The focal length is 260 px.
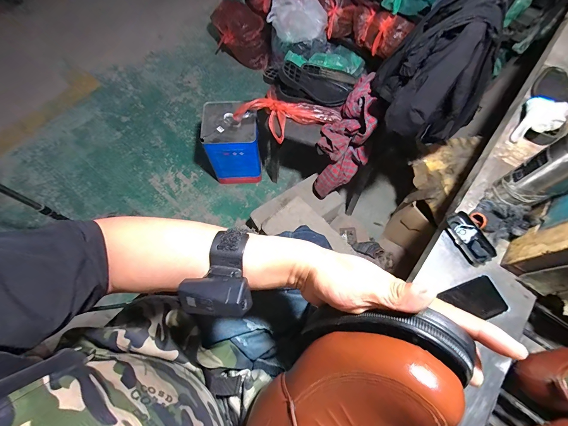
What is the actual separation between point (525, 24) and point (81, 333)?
2054 millimetres

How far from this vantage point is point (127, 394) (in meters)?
0.24

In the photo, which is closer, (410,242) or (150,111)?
(410,242)

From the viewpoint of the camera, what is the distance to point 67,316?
0.737 feet

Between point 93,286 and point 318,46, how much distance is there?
1.45 meters

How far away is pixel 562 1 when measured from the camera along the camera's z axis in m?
1.09

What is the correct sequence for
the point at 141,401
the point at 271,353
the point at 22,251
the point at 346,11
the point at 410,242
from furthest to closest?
the point at 346,11 > the point at 410,242 > the point at 271,353 > the point at 141,401 > the point at 22,251

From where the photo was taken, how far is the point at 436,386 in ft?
0.59

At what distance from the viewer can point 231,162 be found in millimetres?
1192

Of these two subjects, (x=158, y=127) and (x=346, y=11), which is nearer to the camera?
(x=346, y=11)

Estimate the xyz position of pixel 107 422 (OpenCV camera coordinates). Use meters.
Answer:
(-0.138, 0.164, 0.201)

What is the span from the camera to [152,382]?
0.27m

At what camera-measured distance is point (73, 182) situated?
1.36 m

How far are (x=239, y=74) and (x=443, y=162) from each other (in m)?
1.40

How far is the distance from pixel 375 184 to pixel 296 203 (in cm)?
56.3

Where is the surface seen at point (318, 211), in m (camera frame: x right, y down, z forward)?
(0.159, -0.009, 1.162)

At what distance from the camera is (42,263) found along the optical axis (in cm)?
22.0

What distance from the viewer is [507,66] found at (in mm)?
1318

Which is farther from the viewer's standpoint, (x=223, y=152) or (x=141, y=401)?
(x=223, y=152)

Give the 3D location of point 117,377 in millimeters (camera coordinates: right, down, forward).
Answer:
(-162, 160, 250)

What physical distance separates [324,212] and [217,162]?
54.6 cm

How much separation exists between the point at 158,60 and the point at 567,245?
2.13 meters

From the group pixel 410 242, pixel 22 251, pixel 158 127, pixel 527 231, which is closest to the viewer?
pixel 22 251
